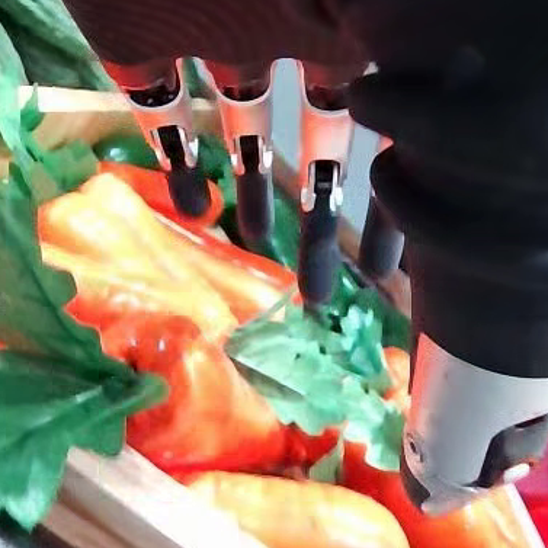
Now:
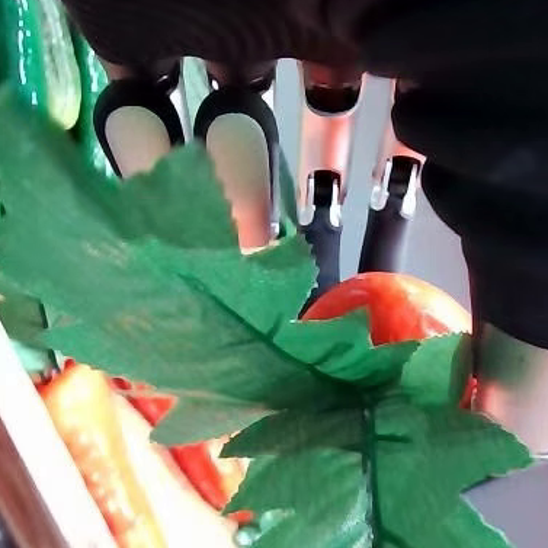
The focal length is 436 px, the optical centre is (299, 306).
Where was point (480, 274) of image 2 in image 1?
on the gripper
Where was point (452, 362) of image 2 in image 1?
moved
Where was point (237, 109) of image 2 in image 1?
moved
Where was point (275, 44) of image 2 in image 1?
on the gripper
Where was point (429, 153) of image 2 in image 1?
on the gripper
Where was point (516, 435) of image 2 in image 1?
moved
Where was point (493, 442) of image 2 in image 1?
moved
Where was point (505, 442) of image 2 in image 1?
moved
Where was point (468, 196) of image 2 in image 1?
on the gripper
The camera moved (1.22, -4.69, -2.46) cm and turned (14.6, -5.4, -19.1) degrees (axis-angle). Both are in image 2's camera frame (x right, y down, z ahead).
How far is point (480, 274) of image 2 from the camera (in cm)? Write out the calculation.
Same point in image 1: it moves with the camera, so can't triangulate
Depth by eye ≈ 7.1 cm
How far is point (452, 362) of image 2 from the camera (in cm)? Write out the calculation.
Same point in image 1: it moved, so can't triangulate
Depth by eye ≈ 9.2 cm
